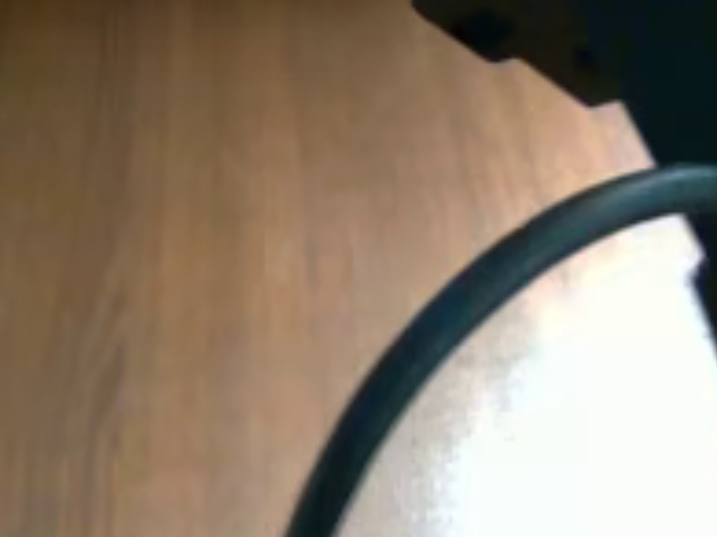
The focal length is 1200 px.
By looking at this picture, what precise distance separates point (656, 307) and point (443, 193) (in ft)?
0.45

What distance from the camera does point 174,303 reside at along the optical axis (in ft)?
2.09

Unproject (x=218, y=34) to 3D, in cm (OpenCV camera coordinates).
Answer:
(-9.5, -15.5, 79.7)

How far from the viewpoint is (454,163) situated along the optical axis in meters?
0.73

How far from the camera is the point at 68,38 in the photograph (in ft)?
2.57

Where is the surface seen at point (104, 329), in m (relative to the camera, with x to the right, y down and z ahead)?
(-0.135, 0.032, 0.620)

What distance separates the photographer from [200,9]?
0.81 meters

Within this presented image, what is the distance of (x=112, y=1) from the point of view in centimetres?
81.3

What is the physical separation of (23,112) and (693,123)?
66.6 centimetres

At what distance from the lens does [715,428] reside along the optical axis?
2.026ft

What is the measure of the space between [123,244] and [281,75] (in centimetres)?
17.8

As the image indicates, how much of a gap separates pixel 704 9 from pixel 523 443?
0.50 metres

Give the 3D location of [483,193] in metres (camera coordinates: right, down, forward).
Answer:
(0.071, -0.044, 0.717)

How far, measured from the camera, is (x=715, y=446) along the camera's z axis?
2.003 ft

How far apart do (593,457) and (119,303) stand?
25.6 cm

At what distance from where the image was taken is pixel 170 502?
1.822ft

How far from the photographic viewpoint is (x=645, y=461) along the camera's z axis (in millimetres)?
599

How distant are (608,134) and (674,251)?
0.10 metres
